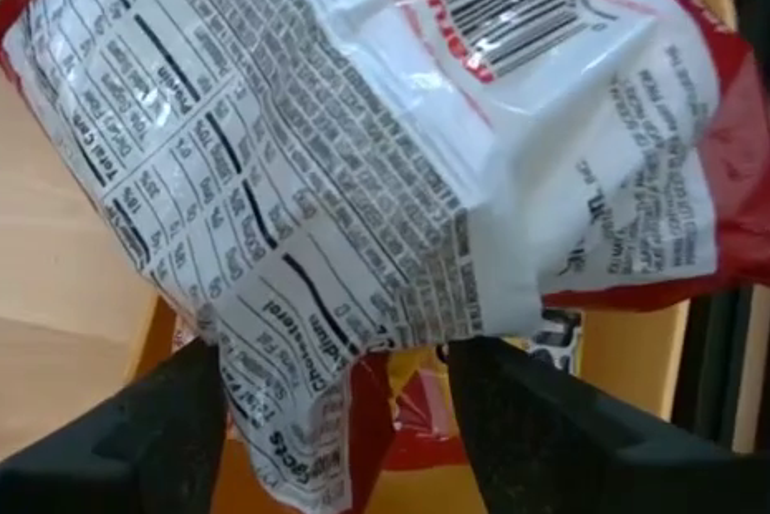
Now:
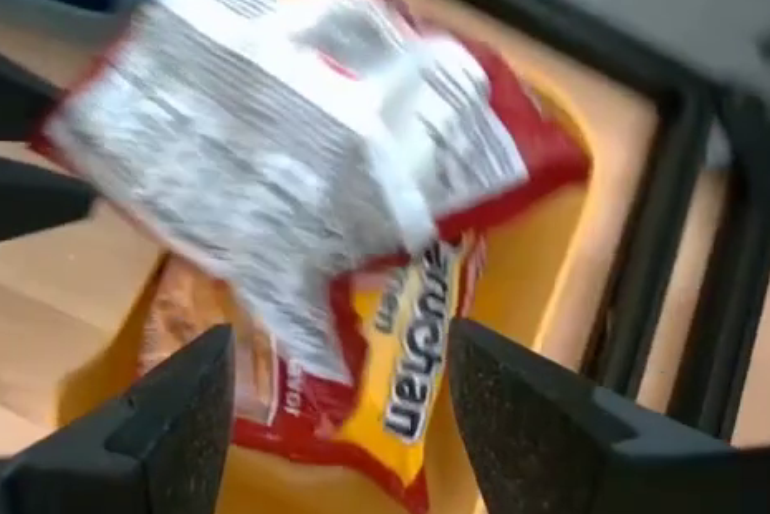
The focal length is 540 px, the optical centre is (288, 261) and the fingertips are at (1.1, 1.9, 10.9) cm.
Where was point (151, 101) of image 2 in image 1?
[140, 27]
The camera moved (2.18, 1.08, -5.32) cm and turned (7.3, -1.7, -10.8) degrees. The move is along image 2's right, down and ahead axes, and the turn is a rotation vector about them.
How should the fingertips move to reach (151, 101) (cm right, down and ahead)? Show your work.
Same point in image 1: (140, 27)
Lens distortion: small
Without the rotation = (140, 27) rotated by (-7.3, 1.7, 10.8) degrees = (201, 85)
Disparity in x = 201 - 151 = 50 px
Pixels from centre = 201 - 288 = -87 px
Depth = (focal length × move right - pixels from centre × move ahead) / disparity = (540 × 2.18 - (-87) × (-5.32)) / 50 = (1177.2 - 462.84) / 50 = 714.36 / 50 = 14.3 cm
Right of the camera = (x - centre x) × depth / focal length = (151 - 288) × 14.3 / 540 = -3.6 cm
Down from the camera = (y - centre y) × depth / focal length = (101 - 261) × 14.3 / 540 = -4.2 cm
Offset = (right, down, depth) - fingertips = (-3.6, -4.2, 14.3) - (1.1, 1.9, 10.9) = (-4.7, -6.1, 3.4) cm
Between the fingers? no
